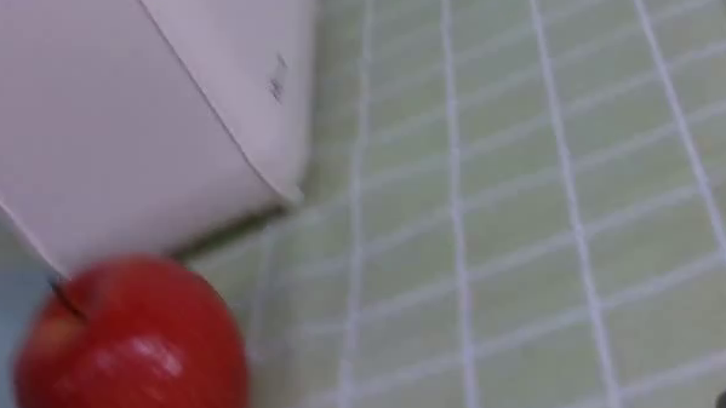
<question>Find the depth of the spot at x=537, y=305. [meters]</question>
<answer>around 0.378 meters</answer>
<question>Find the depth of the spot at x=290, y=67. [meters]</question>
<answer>around 0.514 meters</answer>
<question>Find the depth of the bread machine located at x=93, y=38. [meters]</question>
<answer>around 0.438 meters</answer>
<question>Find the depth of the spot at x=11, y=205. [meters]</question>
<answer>around 0.486 meters</answer>
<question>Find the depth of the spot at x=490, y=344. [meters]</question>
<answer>around 0.376 meters</answer>
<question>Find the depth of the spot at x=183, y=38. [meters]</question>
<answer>around 0.440 meters</answer>
